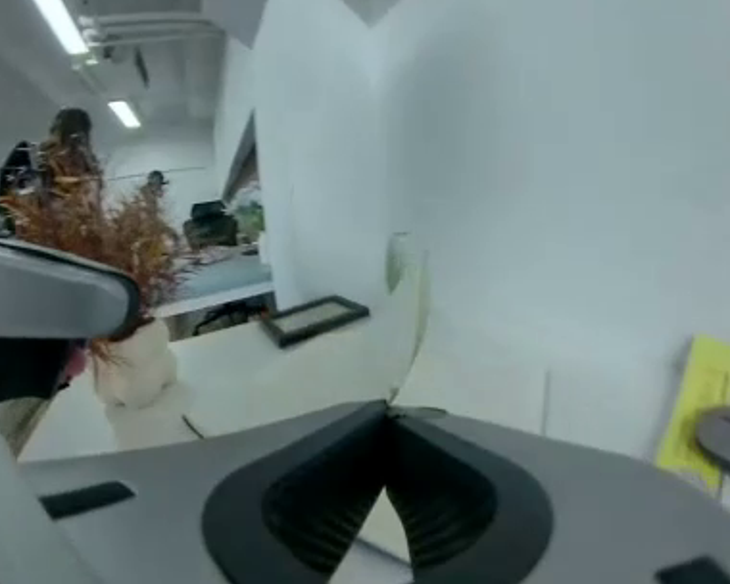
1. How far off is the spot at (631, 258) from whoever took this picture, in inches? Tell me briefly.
From where the picture was taken, the spot at (631, 258) is about 8.6 in away.
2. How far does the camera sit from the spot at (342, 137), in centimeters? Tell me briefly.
The distance between the lens and the spot at (342, 137) is 50.3 cm.
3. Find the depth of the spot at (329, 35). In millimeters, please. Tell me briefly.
The distance between the lens and the spot at (329, 35) is 438 mm.
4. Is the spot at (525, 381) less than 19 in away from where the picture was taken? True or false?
true
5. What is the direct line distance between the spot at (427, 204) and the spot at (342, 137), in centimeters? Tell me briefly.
Measured in 3D, the distance from the spot at (427, 204) to the spot at (342, 137) is 21.2 cm.
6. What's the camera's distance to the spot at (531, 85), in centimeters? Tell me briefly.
Along the camera's viewing axis, the spot at (531, 85) is 25.0 cm out.
